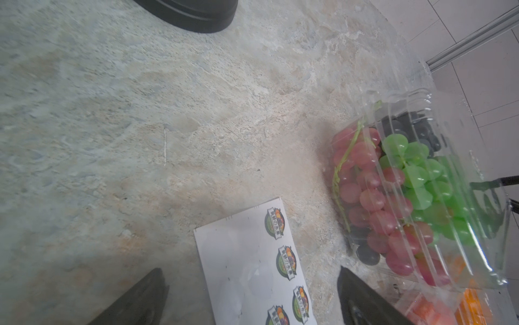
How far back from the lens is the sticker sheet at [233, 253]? 4.7 inches
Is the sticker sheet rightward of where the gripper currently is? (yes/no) No
